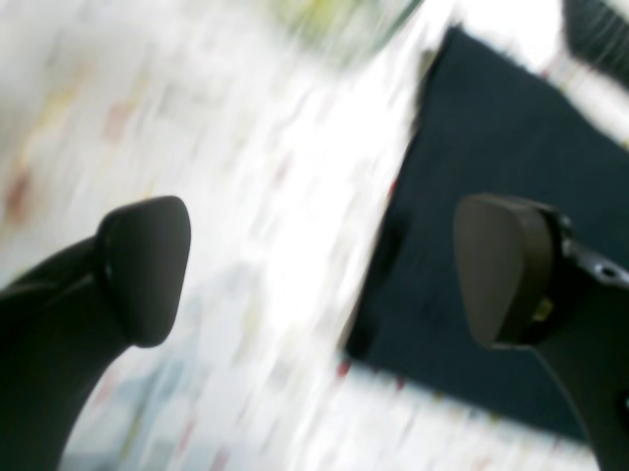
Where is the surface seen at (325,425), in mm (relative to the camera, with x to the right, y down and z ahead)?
(6, 102, 188)

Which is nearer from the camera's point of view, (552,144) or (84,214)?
(84,214)

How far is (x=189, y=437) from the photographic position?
16.4 cm

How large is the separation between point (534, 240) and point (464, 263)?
0.084 ft

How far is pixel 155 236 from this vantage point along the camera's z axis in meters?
0.08

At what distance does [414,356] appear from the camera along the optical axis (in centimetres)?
21.6

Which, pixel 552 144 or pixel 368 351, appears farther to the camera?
pixel 552 144

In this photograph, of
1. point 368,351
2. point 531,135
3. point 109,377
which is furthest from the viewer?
point 531,135

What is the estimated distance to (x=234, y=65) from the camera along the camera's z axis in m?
0.21

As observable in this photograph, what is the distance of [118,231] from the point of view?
7.0cm

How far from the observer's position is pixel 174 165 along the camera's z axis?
18.7 centimetres

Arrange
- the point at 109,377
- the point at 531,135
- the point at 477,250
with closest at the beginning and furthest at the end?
the point at 477,250 < the point at 109,377 < the point at 531,135

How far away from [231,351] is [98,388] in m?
0.06

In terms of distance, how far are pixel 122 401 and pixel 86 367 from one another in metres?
0.11

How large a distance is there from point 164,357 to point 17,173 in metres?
0.10

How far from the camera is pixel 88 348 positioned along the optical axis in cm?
6.7

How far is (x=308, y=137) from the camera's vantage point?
0.22 meters

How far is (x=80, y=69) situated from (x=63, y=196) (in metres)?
0.07

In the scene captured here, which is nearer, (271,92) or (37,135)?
(37,135)

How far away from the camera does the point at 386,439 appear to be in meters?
0.20

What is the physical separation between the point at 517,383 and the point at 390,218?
144 millimetres

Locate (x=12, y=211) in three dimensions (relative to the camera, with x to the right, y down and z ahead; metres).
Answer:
(-0.129, -0.010, 0.157)

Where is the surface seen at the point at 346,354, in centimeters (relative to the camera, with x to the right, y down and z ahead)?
(1.9, 6.8, 20.1)
